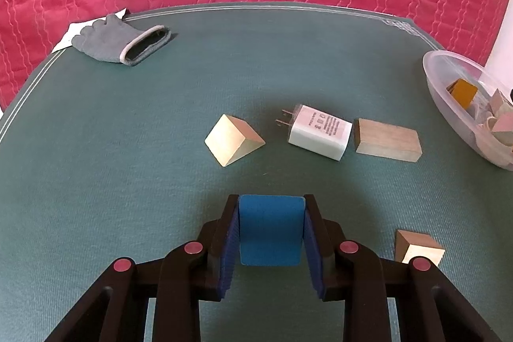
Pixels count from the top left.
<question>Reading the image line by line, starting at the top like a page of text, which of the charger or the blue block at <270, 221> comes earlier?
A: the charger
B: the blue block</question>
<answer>A</answer>
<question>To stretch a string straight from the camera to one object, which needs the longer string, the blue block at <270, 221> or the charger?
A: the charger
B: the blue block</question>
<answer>A</answer>
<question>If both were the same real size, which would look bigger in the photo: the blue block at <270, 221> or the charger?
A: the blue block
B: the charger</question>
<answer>A</answer>
